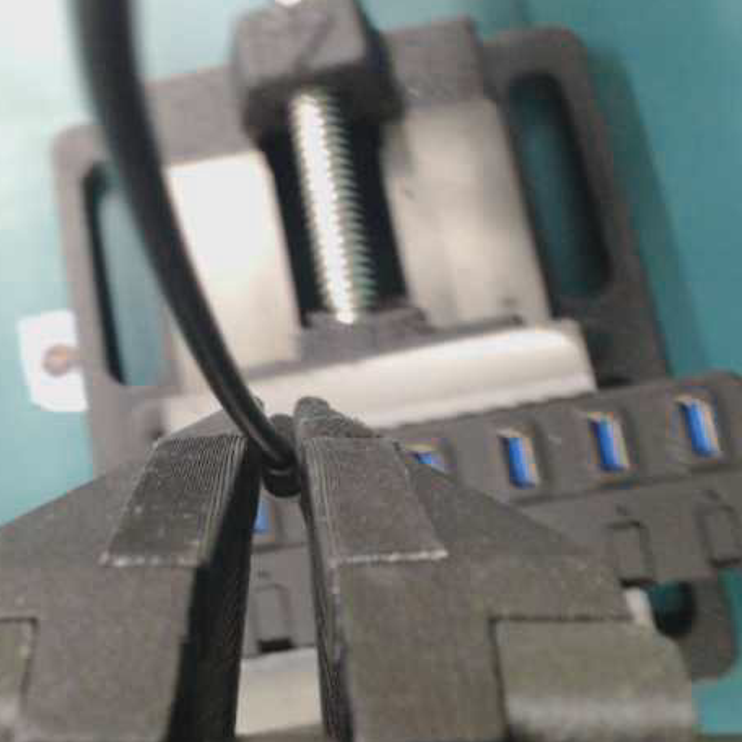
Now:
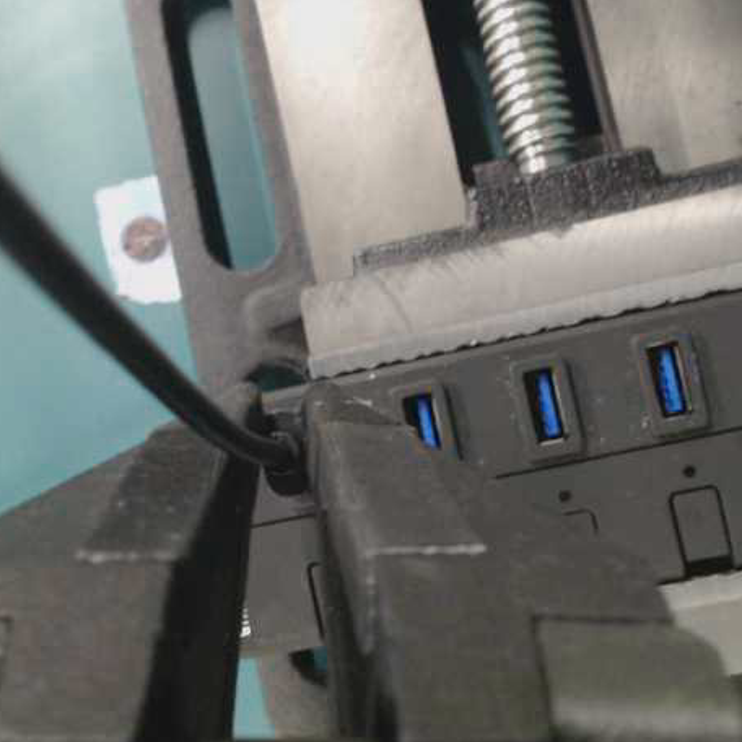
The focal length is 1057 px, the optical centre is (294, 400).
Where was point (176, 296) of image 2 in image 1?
[81, 406]
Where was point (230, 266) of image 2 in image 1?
[124, 383]
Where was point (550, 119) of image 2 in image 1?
[359, 285]
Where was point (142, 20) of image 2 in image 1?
[65, 192]
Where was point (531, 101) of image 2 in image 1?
[345, 271]
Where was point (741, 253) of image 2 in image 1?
[482, 386]
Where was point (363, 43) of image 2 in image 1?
[229, 221]
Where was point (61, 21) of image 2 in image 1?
[1, 188]
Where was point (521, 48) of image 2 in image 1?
[339, 233]
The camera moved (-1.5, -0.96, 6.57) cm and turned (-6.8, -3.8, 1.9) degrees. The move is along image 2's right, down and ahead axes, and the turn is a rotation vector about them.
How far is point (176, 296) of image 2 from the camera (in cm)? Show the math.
Same point in image 1: (81, 406)
Lens distortion: small
Corrected for the turn = (81, 406) rotated by (6.8, 3.8, -1.9) degrees = (150, 287)
Shift in x = 150 - 176 = -26 px
Pixels from centre = 150 - 294 = -144 px
Depth = (focal length * move right - pixels from centre * move ahead) / shift = (1057 * (-1.5) - (-144) * 6.57) / (-26) = (-1585.5 - (-946.08)) / (-26) = -639.42 / (-26) = 24.6 cm
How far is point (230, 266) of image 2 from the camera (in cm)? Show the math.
Same point in image 1: (124, 383)
Lens distortion: small
Corrected for the turn = (124, 383) rotated by (6.8, 3.8, -1.9) degrees = (192, 262)
Shift in x = 192 - 230 = -38 px
Pixels from centre = 192 - 294 = -102 px
Depth = (focal length * move right - pixels from centre * move ahead) / shift = (1057 * (-1.5) - (-102) * 6.57) / (-38) = (-1585.5 - (-670.14)) / (-38) = -915.36 / (-38) = 24.1 cm
